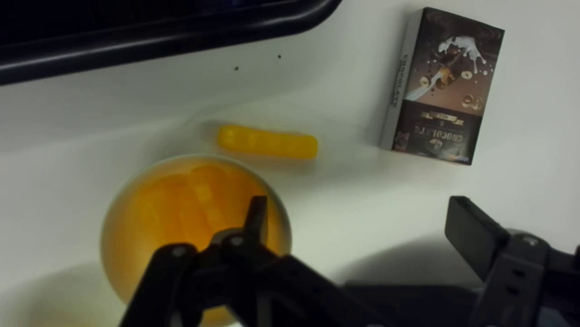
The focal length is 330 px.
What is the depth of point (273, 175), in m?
0.185
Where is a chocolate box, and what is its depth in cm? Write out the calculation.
Pixel: (451, 44)
Opposite edges: (396, 75), (487, 97)
Size in pixels = √((487 - 396)² + (97 - 75)²) = 94 px
Physical size ≈ 4.9 cm
Distance from the camera = focal length × physical size / size in pixels = 330 × 4.9 / 94 = 17.2 cm
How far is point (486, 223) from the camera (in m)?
0.129
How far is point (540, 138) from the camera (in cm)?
21.0
